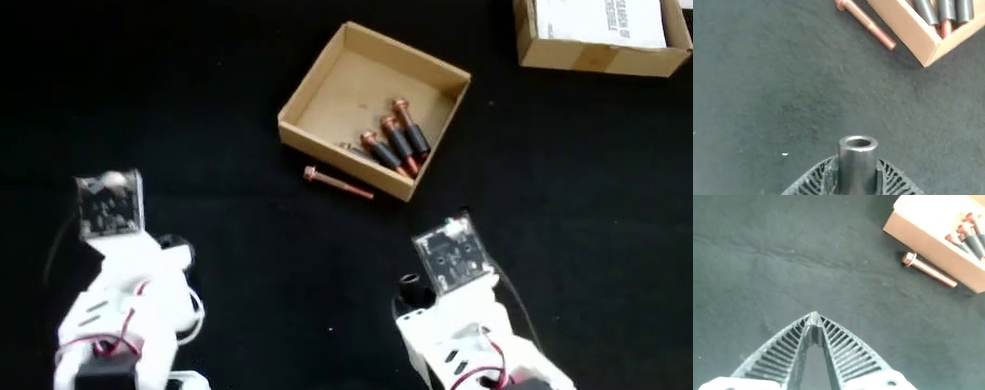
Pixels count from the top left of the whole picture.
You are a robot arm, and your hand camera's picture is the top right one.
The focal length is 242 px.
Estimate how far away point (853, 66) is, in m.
0.245
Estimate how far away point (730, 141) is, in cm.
21.6
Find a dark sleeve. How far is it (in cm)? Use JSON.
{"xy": [857, 184], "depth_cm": 11.8}
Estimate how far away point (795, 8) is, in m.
0.266
